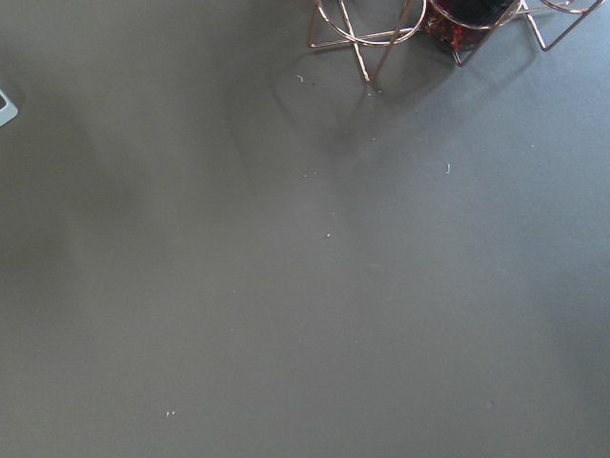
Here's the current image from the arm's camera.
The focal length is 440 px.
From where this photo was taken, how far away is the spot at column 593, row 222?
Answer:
Approximately 37.7 centimeters
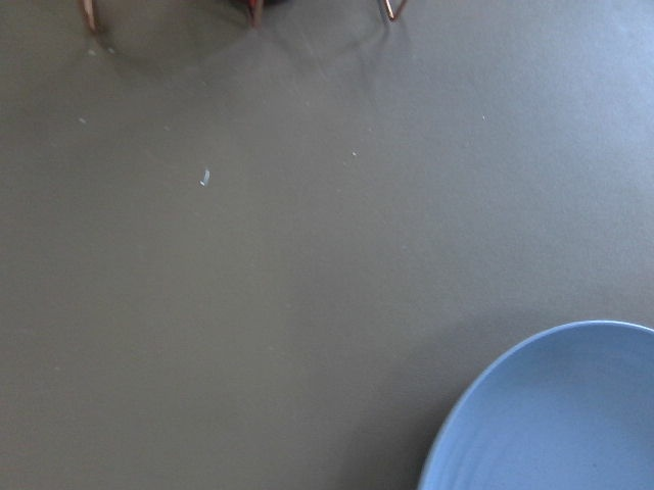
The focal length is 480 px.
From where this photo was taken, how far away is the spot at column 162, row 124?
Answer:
Approximately 25.2 centimeters
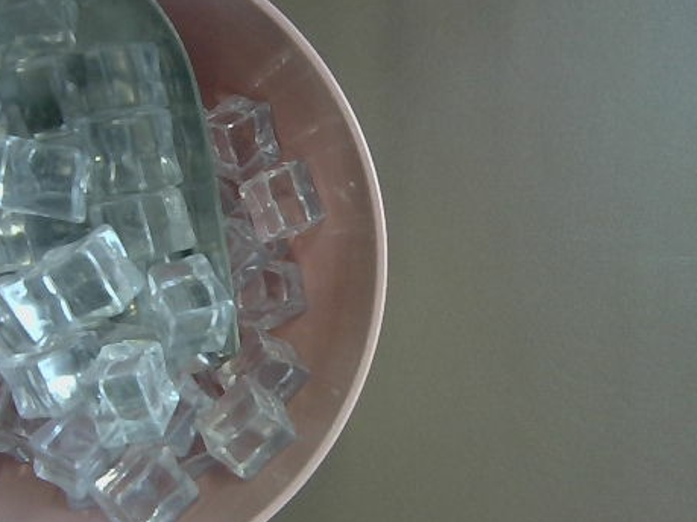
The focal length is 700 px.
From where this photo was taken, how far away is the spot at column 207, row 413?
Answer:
Approximately 22.9 centimeters
